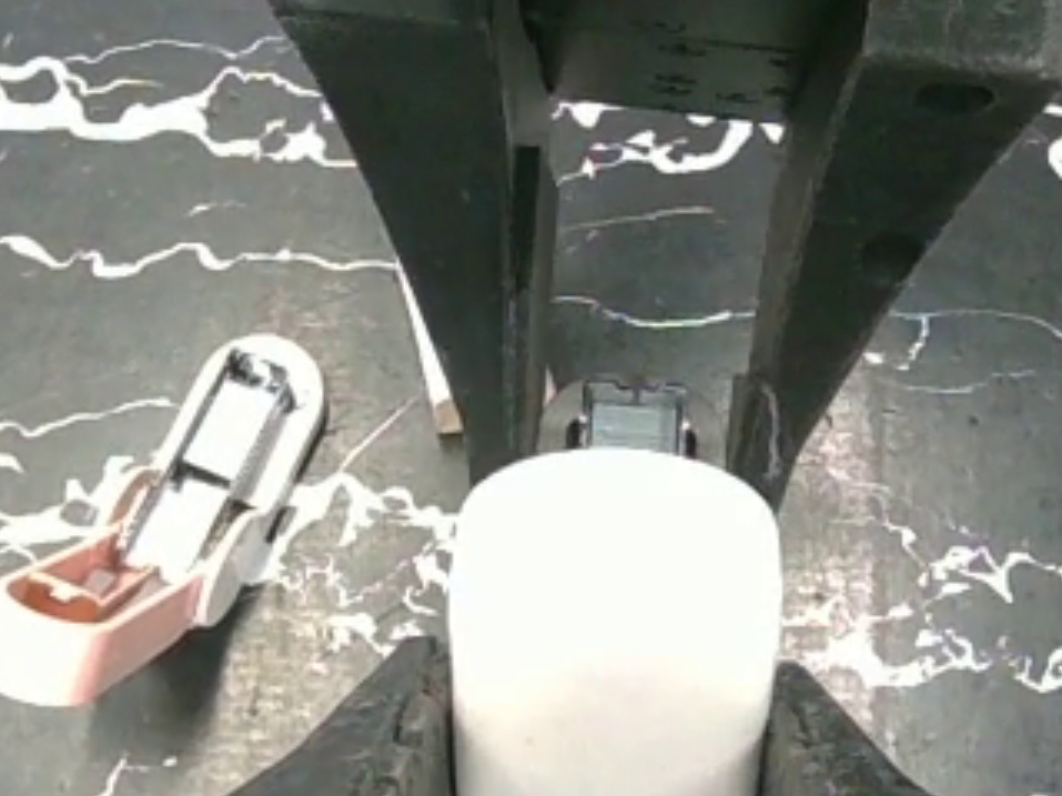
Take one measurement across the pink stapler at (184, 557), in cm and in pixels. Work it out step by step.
Physical size ≈ 3.2 cm
Edges: (120, 496), (231, 602)
Apparent size = √((231 - 120)² + (602 - 496)²) = 153 px
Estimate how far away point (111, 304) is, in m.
0.328
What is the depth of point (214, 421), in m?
0.309
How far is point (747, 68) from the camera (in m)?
0.190
